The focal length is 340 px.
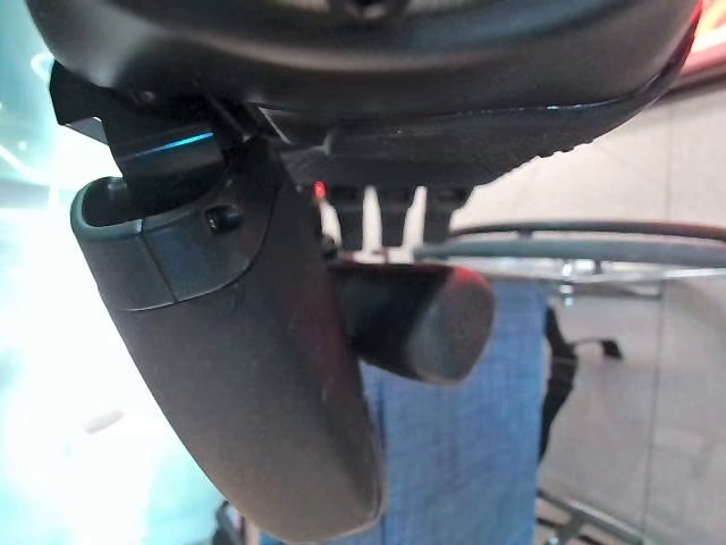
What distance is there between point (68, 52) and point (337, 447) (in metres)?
0.076

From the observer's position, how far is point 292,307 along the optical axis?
6.0 centimetres

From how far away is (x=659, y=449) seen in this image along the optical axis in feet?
1.987

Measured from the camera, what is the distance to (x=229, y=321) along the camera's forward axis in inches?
2.24

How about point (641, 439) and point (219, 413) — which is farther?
point (641, 439)

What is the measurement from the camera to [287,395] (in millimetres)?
65

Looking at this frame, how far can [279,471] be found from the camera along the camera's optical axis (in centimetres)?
7.4

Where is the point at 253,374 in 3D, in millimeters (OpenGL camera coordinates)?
(-20, -16, -62)

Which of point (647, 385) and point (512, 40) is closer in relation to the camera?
point (512, 40)

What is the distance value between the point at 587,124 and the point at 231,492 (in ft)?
0.318

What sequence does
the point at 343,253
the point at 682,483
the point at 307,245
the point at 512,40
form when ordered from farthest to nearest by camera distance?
1. the point at 682,483
2. the point at 343,253
3. the point at 307,245
4. the point at 512,40

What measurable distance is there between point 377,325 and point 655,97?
0.074 m

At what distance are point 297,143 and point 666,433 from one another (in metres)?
0.820

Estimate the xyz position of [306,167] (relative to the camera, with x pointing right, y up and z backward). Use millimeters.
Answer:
(-12, 26, -76)

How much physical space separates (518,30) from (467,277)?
0.222ft

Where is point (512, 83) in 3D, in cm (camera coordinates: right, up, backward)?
(1.9, 2.6, -4.4)

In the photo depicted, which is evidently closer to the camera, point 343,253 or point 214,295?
point 214,295

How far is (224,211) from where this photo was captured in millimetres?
52

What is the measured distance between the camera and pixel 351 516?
0.269ft

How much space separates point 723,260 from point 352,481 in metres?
0.394

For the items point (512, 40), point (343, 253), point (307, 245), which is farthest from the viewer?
point (343, 253)

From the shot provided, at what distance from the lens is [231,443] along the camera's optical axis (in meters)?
0.069

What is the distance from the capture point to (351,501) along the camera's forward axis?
80 mm
